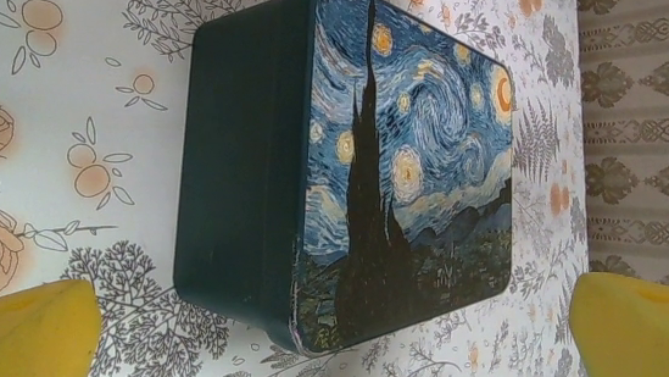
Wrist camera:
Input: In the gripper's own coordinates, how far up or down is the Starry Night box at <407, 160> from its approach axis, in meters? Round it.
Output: down: 0.03m
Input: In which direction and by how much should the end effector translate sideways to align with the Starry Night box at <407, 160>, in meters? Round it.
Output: right: 0.03m
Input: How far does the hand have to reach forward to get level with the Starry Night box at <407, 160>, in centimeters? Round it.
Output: 10cm
